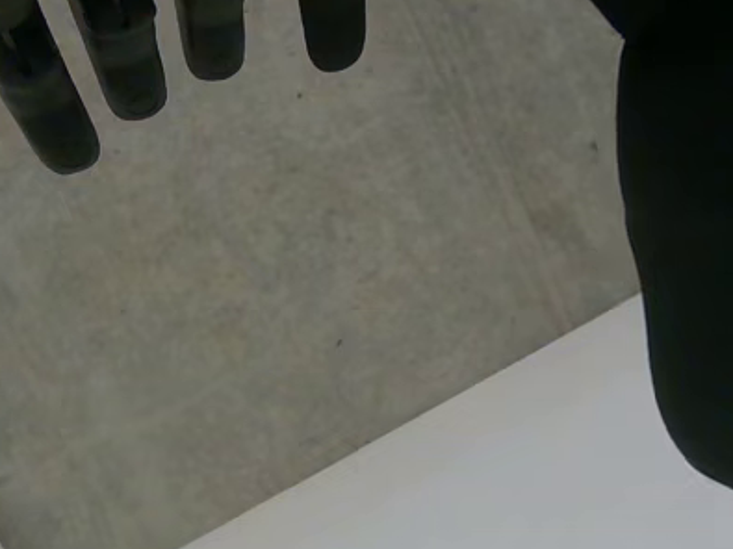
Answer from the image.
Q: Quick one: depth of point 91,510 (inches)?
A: 25.7 inches
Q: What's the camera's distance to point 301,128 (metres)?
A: 0.681 metres
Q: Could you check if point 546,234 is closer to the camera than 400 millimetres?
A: no
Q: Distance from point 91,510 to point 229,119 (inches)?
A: 15.0 inches
